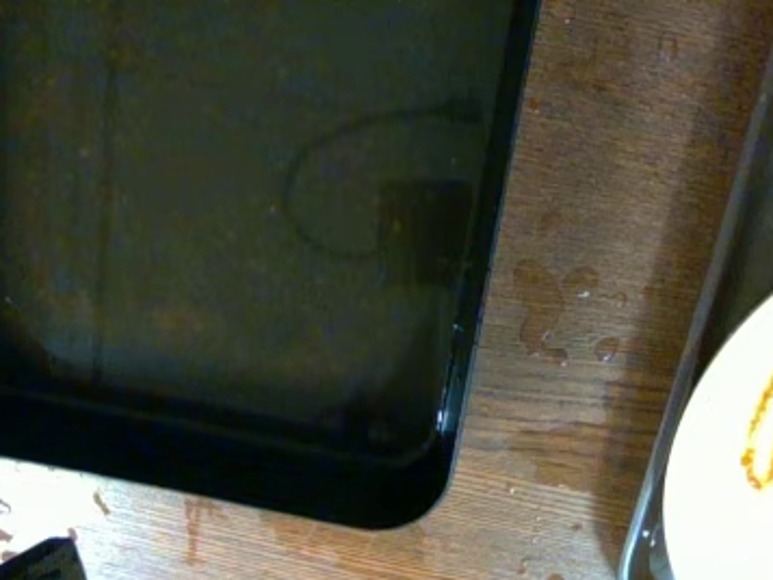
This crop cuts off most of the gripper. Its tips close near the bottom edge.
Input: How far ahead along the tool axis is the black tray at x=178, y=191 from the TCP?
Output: 6 inches in the pointing direction.
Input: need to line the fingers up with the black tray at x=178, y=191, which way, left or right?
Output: Going by the photo, left.
